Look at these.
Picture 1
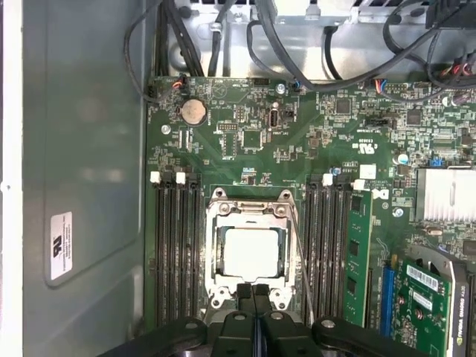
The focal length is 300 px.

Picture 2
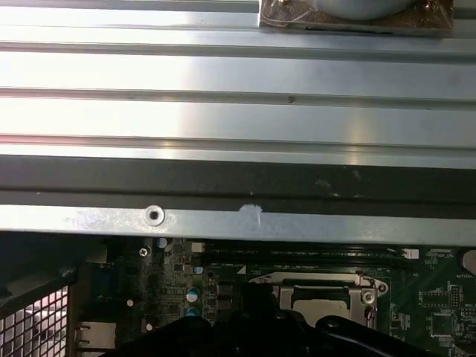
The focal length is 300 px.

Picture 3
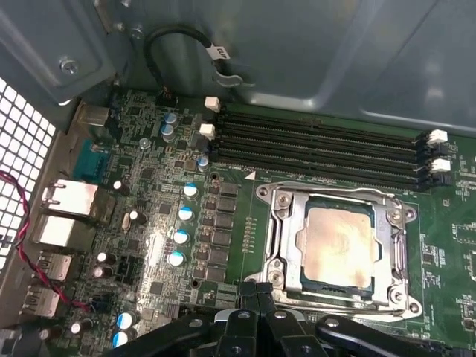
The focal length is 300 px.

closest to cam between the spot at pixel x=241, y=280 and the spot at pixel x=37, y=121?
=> The spot at pixel x=37, y=121.
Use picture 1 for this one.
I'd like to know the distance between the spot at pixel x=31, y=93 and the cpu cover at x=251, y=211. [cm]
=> Approximately 16.8 cm.
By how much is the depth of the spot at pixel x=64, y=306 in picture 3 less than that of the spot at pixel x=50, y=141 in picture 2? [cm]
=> 8.9 cm.
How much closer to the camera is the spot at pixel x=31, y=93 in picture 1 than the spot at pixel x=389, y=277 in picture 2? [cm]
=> 10.2 cm.
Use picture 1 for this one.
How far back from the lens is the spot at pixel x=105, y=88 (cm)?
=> Approximately 18.0 cm.
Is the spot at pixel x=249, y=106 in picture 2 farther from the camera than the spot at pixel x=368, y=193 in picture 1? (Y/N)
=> Y.
